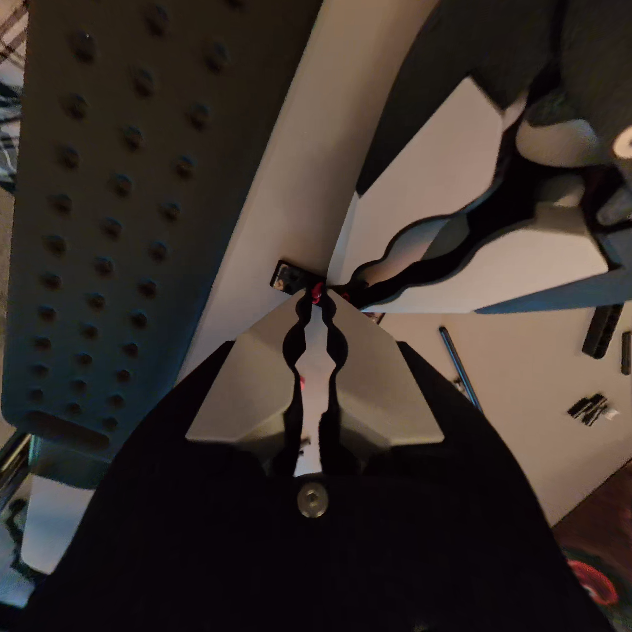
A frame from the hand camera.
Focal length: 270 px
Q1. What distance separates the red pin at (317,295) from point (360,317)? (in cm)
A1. 3.7 centimeters

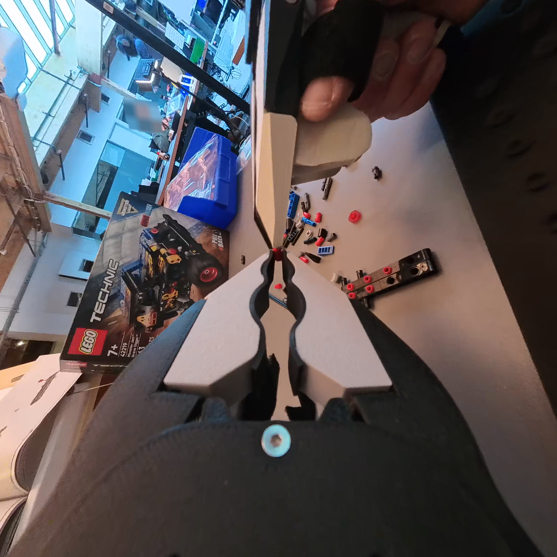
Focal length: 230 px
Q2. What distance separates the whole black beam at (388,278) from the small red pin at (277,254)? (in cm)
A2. 8.5 centimeters

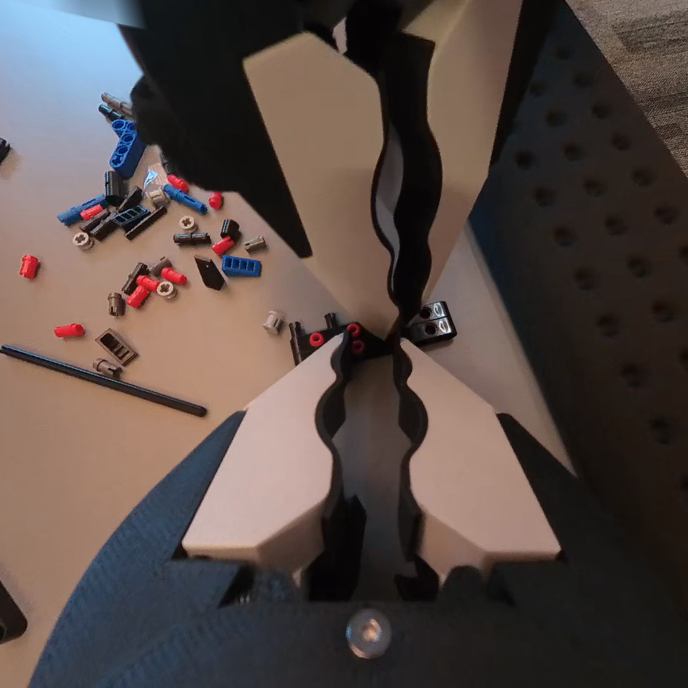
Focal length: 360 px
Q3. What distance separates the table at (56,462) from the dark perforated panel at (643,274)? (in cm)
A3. 25.3 centimeters

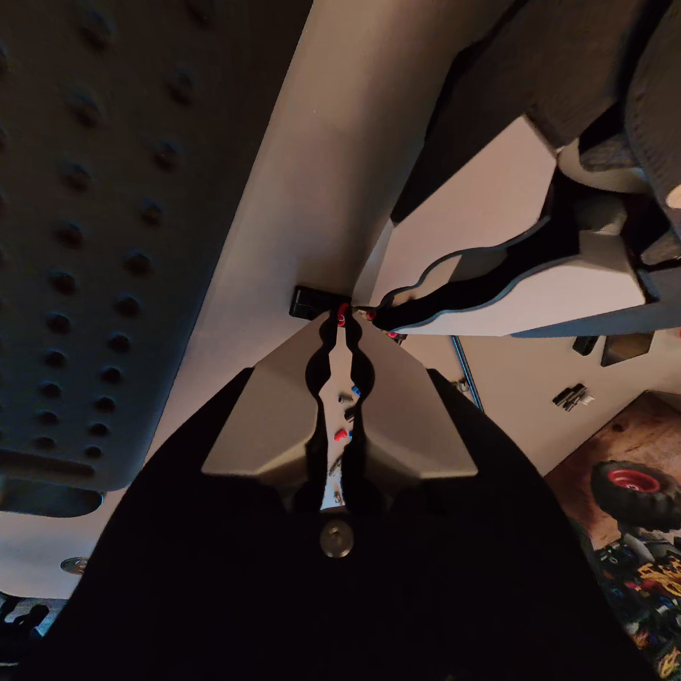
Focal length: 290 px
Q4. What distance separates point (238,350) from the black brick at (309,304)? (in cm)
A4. 5.3 centimeters

